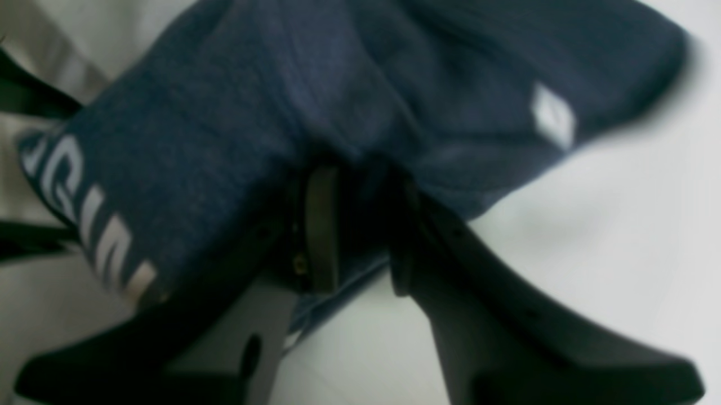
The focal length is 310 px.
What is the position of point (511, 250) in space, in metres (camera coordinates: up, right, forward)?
(-0.022, 0.072, 0.147)

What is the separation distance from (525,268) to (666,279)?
0.07m

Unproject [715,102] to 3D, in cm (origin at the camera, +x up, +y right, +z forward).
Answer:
(4.9, 17.1, 14.5)

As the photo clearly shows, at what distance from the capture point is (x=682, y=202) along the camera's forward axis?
0.14m

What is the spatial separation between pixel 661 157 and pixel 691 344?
0.09 m

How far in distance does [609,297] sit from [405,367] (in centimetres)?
10.0

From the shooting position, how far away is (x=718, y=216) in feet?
0.47

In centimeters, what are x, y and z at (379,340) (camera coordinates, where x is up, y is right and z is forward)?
(-6.5, 0.9, 14.5)

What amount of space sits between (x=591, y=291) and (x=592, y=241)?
0.02 m

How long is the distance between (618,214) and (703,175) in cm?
4.5

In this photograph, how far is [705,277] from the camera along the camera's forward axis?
142 millimetres

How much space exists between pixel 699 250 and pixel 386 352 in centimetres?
15.5

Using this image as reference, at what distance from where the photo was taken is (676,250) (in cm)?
14.3

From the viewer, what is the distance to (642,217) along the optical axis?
14.4 centimetres

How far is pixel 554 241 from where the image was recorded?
14.6 cm

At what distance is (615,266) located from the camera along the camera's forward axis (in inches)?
5.64

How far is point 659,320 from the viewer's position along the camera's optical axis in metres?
0.14

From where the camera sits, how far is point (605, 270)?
14.3 centimetres
